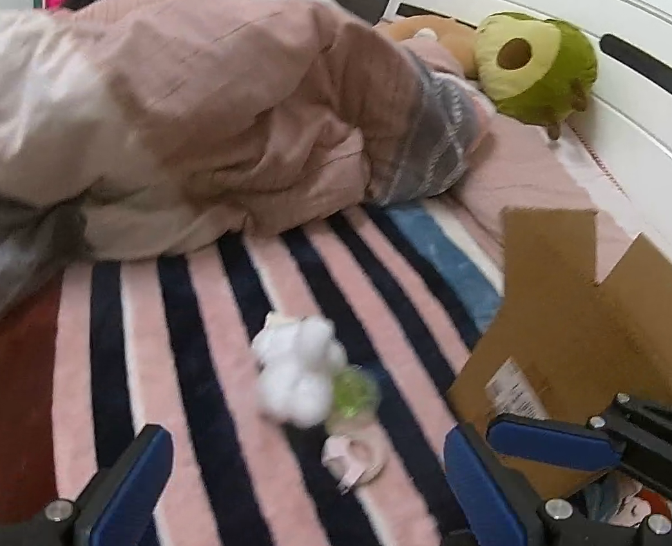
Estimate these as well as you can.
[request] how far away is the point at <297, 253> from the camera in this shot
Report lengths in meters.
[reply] About 0.427 m
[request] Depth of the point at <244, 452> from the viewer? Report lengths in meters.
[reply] About 0.248 m
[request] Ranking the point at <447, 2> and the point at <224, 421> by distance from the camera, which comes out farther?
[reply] The point at <447, 2>
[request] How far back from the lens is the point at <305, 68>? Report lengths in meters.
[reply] About 0.356 m
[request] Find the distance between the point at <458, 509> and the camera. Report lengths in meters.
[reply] About 0.244 m
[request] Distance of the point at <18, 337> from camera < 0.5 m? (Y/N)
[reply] Y
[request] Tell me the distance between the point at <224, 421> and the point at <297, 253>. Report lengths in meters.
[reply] About 0.213 m
